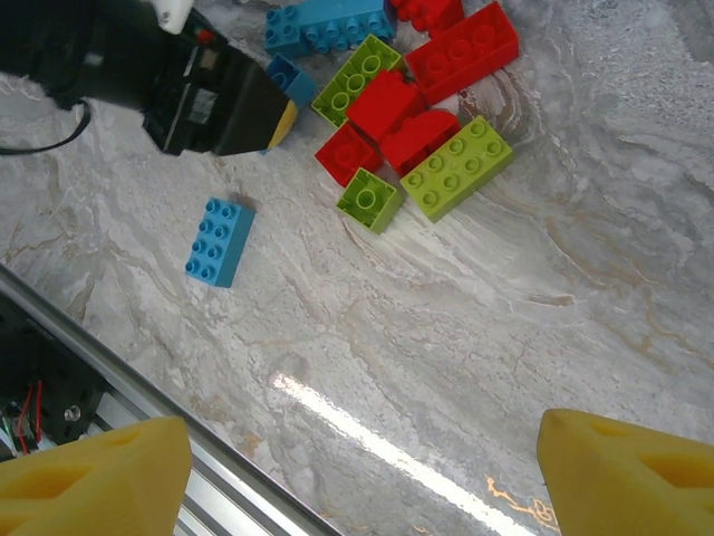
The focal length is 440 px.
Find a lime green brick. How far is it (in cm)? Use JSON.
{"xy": [370, 200], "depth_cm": 29.4}
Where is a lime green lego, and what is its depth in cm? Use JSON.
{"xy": [476, 153], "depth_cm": 26.4}
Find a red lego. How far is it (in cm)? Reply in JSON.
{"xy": [480, 45], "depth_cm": 26.8}
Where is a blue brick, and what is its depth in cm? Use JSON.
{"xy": [224, 229], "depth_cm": 32.4}
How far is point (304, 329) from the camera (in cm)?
31.4
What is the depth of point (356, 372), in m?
0.295
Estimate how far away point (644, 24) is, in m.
0.255
